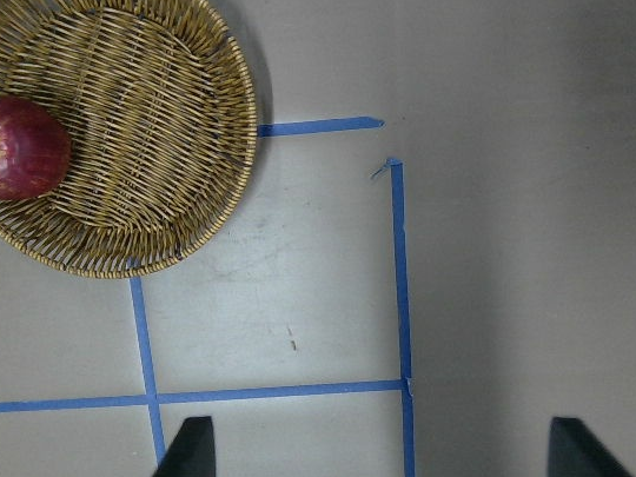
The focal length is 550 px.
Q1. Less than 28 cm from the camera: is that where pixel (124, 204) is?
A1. No.

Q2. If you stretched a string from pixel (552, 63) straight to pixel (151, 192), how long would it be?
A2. 34.2 cm.

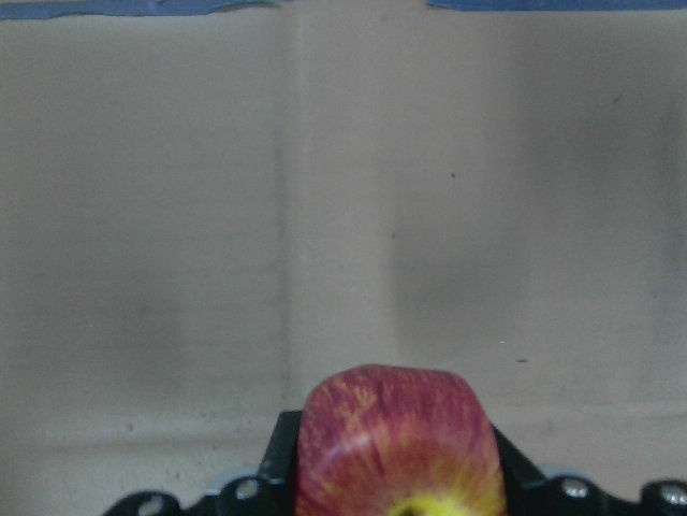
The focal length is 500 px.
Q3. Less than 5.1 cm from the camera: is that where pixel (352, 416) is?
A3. No.

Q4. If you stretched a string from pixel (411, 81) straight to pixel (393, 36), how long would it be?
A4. 2.7 cm.

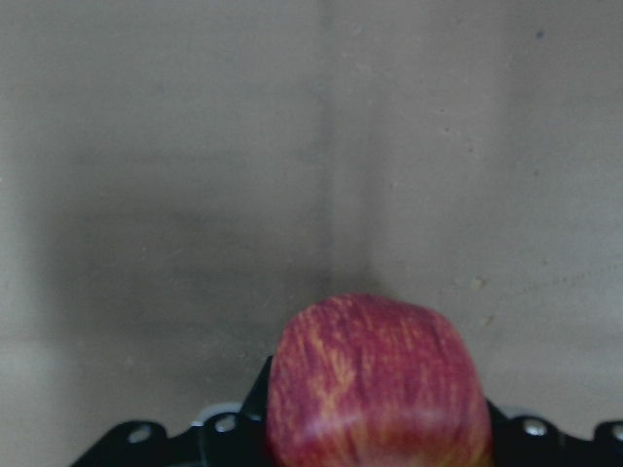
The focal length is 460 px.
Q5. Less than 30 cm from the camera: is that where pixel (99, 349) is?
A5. Yes.

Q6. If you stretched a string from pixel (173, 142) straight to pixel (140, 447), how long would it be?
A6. 8.2 cm.

